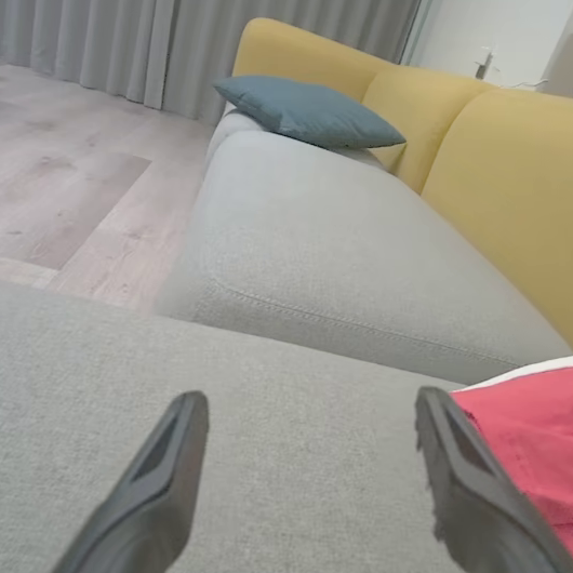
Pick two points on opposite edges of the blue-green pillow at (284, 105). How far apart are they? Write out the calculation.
True size ≈ 65.1 cm
Edges: (214, 84), (405, 141)
Size in the image = √((405 - 214)² + (141 - 84)²) = 199 px
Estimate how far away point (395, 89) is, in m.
2.075
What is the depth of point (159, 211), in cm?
170.3
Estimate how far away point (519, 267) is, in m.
0.993
